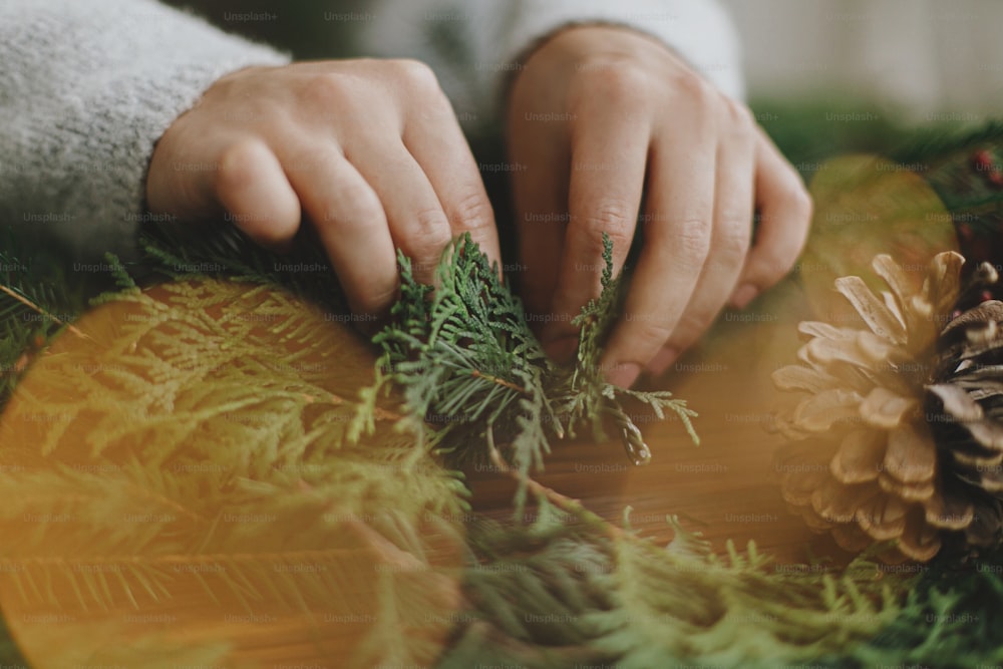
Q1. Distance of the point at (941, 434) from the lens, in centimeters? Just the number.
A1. 22.3

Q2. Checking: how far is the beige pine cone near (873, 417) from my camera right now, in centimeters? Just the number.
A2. 21.8

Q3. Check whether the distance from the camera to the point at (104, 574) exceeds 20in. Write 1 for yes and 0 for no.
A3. 0

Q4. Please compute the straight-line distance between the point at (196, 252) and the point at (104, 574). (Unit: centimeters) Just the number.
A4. 9.4

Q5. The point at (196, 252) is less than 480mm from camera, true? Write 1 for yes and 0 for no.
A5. 1

